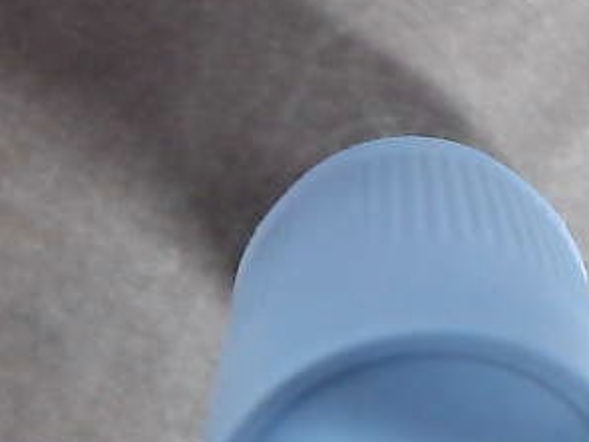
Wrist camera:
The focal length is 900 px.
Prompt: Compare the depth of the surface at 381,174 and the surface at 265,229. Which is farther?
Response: surface at 265,229

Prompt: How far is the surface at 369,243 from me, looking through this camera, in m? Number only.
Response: 0.123

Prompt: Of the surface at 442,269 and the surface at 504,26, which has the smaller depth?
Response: surface at 442,269

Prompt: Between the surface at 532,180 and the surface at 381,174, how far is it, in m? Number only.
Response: 0.107

